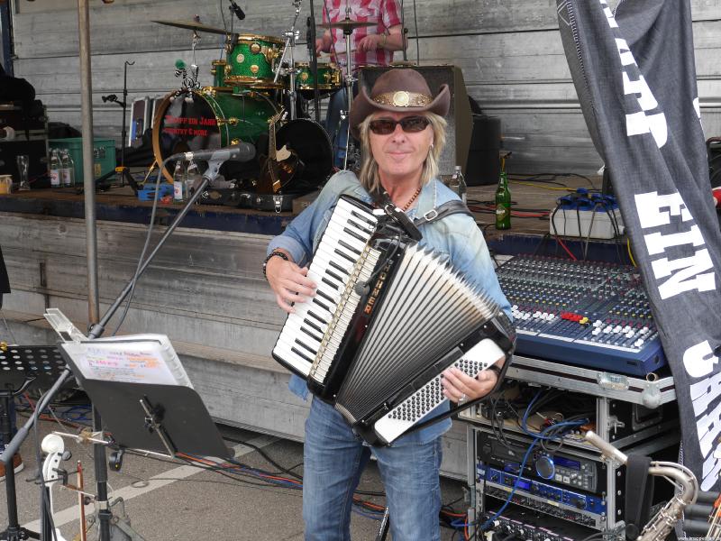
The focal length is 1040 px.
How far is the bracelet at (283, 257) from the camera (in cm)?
246.0
